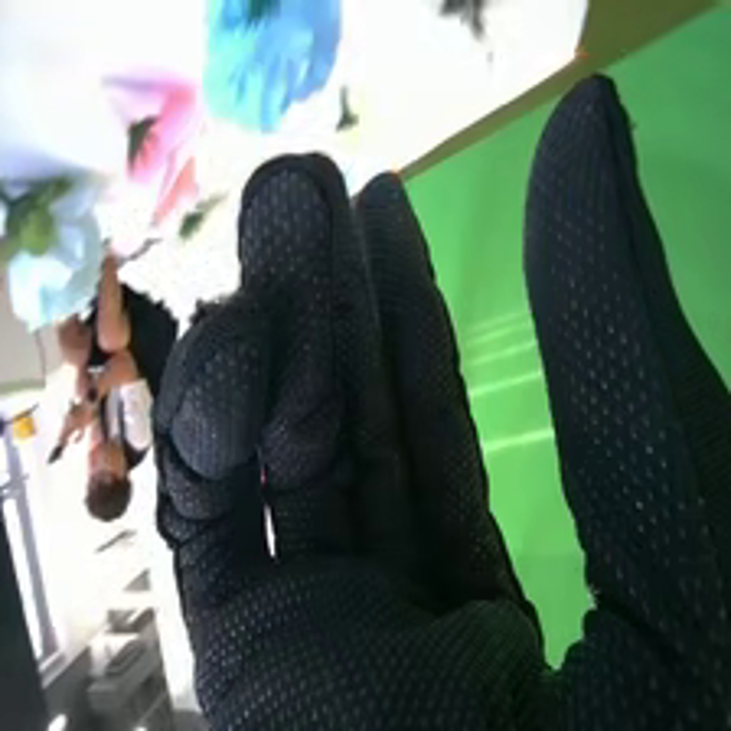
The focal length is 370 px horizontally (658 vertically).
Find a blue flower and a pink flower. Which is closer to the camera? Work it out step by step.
Blue flower: pixel (272, 63), depth ≈ 11.0 cm
Pink flower: pixel (151, 138), depth ≈ 14.4 cm
Compare the depths: 11.0 < 14.4
Closer: blue flower
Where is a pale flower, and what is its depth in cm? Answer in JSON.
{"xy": [57, 269], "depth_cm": 16.6}
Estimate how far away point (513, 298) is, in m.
1.15
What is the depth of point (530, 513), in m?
1.20
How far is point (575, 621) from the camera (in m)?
1.19
